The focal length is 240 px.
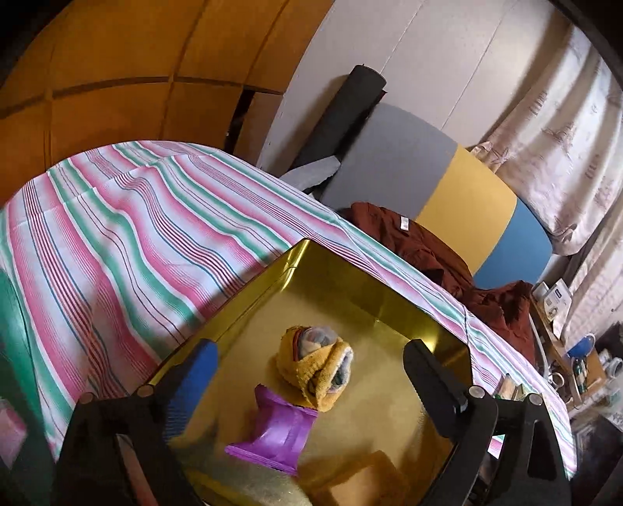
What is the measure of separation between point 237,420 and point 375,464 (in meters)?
0.136

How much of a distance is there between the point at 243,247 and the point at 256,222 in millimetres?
69

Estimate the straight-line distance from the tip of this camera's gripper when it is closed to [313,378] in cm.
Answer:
6.2

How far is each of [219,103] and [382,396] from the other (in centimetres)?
98.3

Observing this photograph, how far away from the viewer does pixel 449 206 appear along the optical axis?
812mm

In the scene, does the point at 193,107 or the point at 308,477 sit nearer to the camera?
the point at 308,477

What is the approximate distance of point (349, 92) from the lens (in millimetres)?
820

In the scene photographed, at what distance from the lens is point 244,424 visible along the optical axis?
159 mm

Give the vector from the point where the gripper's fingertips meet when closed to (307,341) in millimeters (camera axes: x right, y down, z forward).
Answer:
(-1, 19, 51)

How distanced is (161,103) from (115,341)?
27.05 inches

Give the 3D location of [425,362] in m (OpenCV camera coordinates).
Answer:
(0.048, 0.037, 0.085)

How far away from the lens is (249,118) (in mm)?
898

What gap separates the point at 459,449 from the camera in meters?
0.041

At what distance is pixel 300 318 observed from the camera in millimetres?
260

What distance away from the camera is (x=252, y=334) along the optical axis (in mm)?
223

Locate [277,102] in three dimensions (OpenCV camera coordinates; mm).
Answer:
(-166, -893, 1012)

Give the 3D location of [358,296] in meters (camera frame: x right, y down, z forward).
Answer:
(0.062, 0.030, 0.300)

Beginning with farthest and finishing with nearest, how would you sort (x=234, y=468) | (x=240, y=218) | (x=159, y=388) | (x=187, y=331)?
(x=240, y=218), (x=187, y=331), (x=234, y=468), (x=159, y=388)

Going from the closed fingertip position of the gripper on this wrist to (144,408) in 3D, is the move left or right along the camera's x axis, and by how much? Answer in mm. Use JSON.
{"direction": "left", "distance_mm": 53}

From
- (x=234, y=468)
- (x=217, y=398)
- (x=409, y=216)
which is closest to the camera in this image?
(x=234, y=468)

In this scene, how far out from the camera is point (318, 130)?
0.935 meters

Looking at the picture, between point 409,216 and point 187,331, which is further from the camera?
point 409,216

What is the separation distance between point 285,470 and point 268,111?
1323 millimetres

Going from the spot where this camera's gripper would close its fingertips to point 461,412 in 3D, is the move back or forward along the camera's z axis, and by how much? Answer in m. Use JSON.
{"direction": "back", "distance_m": 0.073}

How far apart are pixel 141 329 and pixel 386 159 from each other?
94.3cm

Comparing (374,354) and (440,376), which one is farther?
(374,354)

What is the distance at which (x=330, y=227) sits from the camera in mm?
423
